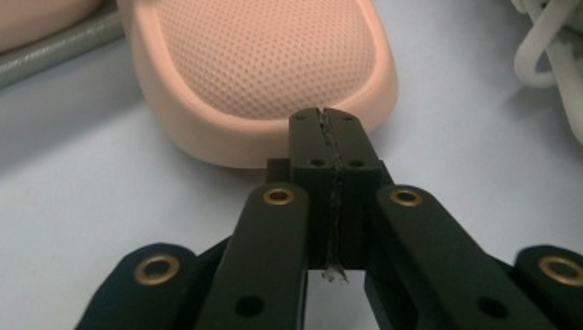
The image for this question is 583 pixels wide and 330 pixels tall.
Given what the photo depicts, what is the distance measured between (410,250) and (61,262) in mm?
107

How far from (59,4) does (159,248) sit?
0.13 metres

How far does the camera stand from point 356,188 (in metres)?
0.08

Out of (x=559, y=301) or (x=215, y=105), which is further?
(x=215, y=105)

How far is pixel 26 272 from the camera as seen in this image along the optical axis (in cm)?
11.5

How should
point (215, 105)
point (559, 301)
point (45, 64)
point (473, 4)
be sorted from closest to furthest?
point (559, 301) < point (215, 105) < point (45, 64) < point (473, 4)

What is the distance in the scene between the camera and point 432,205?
0.07 metres

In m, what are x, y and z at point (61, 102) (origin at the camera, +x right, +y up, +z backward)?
(-0.092, 0.025, -0.148)

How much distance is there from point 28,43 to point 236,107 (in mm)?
108

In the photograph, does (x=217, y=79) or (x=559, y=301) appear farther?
(x=217, y=79)

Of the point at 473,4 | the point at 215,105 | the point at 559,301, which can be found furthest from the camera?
the point at 473,4

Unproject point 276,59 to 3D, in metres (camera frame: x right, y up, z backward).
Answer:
(-0.004, 0.030, -0.106)

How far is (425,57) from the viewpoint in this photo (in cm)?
16.0

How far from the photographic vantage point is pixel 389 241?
69mm

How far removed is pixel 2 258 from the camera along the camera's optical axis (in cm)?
11.7

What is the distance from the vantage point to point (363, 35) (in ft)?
0.39

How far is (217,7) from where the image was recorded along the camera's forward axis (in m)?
0.12

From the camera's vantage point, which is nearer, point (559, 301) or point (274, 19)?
point (559, 301)

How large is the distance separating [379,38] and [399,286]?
0.274ft

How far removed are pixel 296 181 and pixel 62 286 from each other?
3.26 inches

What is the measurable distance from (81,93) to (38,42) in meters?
0.03

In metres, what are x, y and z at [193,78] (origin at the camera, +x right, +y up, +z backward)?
(-0.028, 0.025, -0.107)

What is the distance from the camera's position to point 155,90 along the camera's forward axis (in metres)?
0.11
